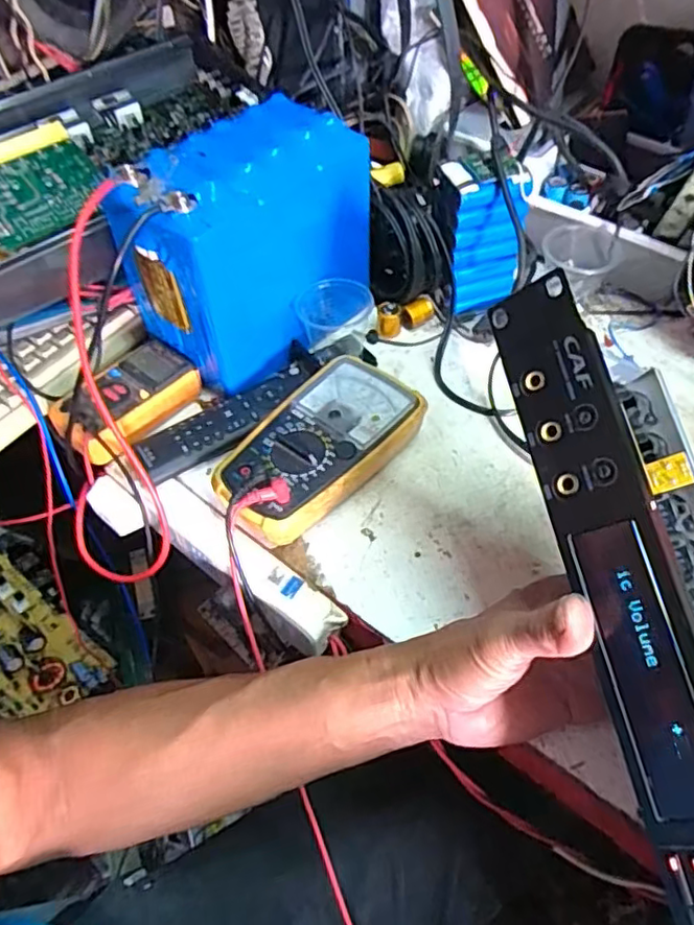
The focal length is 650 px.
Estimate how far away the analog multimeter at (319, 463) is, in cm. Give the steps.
Edges: (238, 524), (396, 378)
Physical span ≈ 16.3 cm
Span in the image = √((396 − 238)² + (524 − 378)²) = 215 px
Distance from the camera = focal length × physical span / span in the image = 650 × 16.3 / 215 = 49.3 cm
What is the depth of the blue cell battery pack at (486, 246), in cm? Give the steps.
Edges: (473, 156), (486, 310)
Physical span ≈ 13.8 cm
Span in the image = √((486 − 473)² + (310 − 156)²) = 155 px
Distance from the camera = focal length × physical span / span in the image = 650 × 13.8 / 155 = 57.9 cm
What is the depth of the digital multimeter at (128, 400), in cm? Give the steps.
Edges: (70, 442), (185, 358)
Physical span ≈ 11.7 cm
Span in the image = √((185 − 70)² + (442 − 358)²) = 142 px
Distance from the camera = focal length × physical span / span in the image = 650 × 11.7 / 142 = 53.6 cm
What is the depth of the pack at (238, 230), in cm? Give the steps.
Edges: (249, 107), (249, 387)
Physical span ≈ 23.1 cm
Span in the image = 387 − 107 = 280 px
Distance from the camera = focal length × physical span / span in the image = 650 × 23.1 / 280 = 53.6 cm
